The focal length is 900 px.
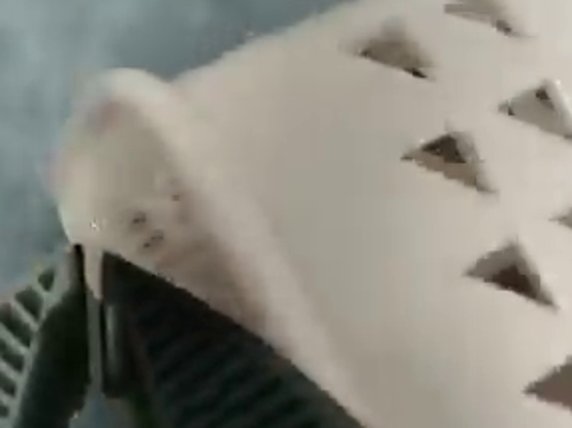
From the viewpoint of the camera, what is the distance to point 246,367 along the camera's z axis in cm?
10.8

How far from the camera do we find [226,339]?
4.43 inches

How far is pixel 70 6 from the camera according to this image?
0.527ft

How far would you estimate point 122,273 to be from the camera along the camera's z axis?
0.124 m

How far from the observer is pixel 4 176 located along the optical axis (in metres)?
0.155

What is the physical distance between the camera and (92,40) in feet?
0.530

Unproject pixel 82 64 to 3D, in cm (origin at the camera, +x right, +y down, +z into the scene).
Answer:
(-3.7, -2.7, 16.1)

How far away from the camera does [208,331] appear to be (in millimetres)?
114

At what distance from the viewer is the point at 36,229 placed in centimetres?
15.6

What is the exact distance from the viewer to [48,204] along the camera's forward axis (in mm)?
157
